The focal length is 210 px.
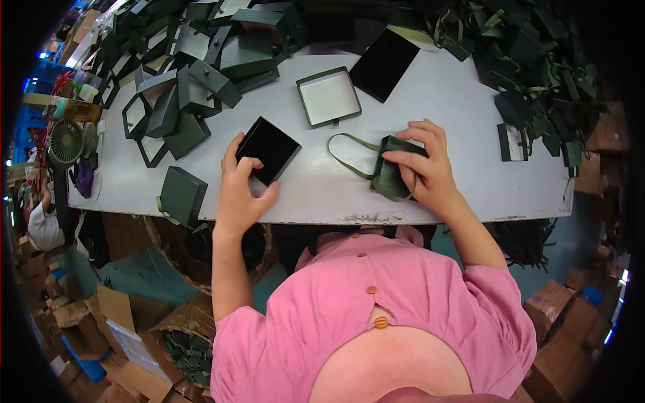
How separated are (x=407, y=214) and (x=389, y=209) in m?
0.037

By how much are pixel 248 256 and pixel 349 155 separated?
0.820 meters

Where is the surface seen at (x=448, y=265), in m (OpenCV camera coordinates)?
(0.175, 0.088, 0.236)

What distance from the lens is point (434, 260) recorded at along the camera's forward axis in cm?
24.5

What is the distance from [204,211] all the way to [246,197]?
147mm

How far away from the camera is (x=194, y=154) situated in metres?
0.355

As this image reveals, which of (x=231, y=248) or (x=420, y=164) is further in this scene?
(x=231, y=248)

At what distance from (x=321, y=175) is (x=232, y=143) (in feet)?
0.537

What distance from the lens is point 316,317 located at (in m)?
0.209

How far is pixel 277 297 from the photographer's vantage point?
25.9 centimetres

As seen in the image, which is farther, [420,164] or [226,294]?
[226,294]

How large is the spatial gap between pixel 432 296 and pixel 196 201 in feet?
1.379

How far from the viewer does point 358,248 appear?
12.77 inches

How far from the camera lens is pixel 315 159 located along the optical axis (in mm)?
352

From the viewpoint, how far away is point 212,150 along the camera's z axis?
35.4 centimetres

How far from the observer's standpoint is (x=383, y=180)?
0.316 m

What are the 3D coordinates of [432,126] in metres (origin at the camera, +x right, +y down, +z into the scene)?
(0.158, -0.108, 0.249)

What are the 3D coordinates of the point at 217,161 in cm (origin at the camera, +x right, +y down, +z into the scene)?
(-20.0, -7.9, 35.6)

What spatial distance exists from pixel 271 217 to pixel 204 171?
16.7 cm

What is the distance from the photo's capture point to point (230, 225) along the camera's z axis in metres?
0.308
